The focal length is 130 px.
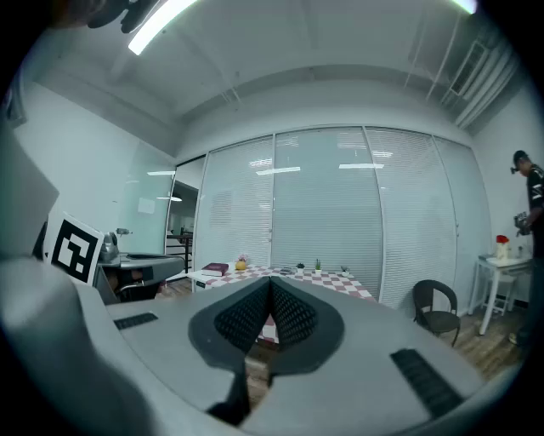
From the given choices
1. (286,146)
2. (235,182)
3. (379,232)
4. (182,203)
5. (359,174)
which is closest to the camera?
(379,232)

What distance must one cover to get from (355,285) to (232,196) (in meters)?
1.48

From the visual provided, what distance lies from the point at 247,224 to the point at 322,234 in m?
0.78

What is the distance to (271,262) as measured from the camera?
123.4 centimetres

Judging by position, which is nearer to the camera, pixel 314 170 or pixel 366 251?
pixel 366 251

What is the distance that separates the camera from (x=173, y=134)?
1.96 meters

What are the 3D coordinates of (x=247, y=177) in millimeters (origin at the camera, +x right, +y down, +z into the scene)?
(-295, -444, 1481)

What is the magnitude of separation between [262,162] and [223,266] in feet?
3.90

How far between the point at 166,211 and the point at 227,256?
1.60 meters

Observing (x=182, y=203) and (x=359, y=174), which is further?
(x=182, y=203)

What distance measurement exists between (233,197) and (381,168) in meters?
1.66

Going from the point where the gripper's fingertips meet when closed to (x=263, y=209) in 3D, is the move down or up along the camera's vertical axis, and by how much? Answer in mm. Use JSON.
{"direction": "up", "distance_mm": 105}

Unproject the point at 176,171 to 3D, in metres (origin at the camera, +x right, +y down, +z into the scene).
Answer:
(-1.871, -0.840, 2.083)

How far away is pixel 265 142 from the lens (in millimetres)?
1492

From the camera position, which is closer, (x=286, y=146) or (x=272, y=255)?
(x=272, y=255)

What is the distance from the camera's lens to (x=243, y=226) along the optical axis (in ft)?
4.58

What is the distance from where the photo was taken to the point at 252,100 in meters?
1.67

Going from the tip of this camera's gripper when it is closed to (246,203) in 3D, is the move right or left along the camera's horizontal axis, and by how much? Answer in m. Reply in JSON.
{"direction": "left", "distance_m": 0.283}

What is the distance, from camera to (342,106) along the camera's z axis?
1206mm

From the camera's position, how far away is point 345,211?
3.602 feet

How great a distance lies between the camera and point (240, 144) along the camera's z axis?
1.61 m

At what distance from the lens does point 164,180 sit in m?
1.88

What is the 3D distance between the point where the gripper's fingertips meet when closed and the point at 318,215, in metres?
1.16

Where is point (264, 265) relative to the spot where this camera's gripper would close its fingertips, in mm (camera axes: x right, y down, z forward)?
(-72, 461, 1145)

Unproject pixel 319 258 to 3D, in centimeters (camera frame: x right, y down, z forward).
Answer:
(43.1, 40.3, 111.1)

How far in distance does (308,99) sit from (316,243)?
73.16 inches

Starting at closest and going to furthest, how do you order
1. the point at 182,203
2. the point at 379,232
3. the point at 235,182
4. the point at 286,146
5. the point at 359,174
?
the point at 379,232 → the point at 359,174 → the point at 286,146 → the point at 235,182 → the point at 182,203
